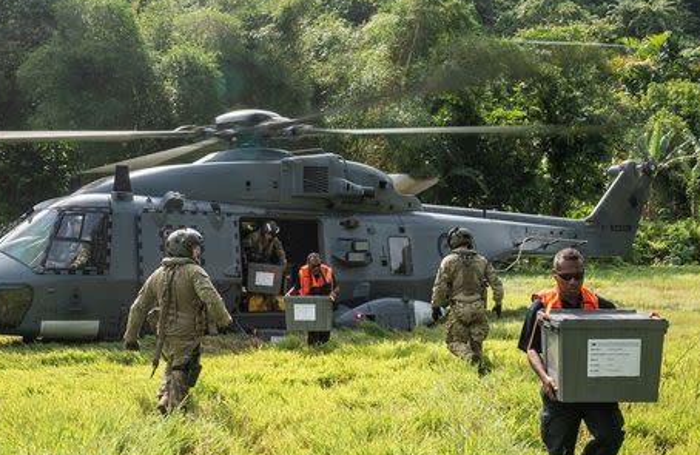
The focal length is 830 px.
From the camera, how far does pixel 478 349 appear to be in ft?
24.2

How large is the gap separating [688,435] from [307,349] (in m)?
4.22

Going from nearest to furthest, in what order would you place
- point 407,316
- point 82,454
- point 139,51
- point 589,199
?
point 82,454 → point 407,316 → point 139,51 → point 589,199

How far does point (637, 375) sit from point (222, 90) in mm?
18375

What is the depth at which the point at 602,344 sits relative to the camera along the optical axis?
152 inches

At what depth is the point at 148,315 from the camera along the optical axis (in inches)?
223

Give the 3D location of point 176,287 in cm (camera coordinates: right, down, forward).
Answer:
(-118, 41, 554)

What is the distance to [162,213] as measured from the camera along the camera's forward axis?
363 inches

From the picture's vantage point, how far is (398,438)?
183 inches

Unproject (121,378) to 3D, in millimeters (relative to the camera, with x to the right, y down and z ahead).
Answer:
(-1893, 1249, 6688)

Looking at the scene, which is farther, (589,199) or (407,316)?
(589,199)

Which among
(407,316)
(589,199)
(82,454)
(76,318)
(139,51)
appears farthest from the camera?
(589,199)

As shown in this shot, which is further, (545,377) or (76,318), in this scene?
(76,318)

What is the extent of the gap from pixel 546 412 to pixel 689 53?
124 feet

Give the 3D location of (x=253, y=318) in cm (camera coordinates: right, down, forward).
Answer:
(-117, 110, 989)

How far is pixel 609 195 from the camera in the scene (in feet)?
42.8

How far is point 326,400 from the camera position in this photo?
5.83 metres

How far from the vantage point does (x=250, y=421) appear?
5.14 metres

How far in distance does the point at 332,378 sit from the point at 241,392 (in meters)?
1.02

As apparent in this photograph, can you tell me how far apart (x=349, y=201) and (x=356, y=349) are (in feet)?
9.37

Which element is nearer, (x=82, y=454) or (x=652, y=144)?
(x=82, y=454)

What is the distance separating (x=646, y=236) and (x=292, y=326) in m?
18.4

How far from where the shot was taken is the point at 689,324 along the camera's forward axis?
10574 millimetres
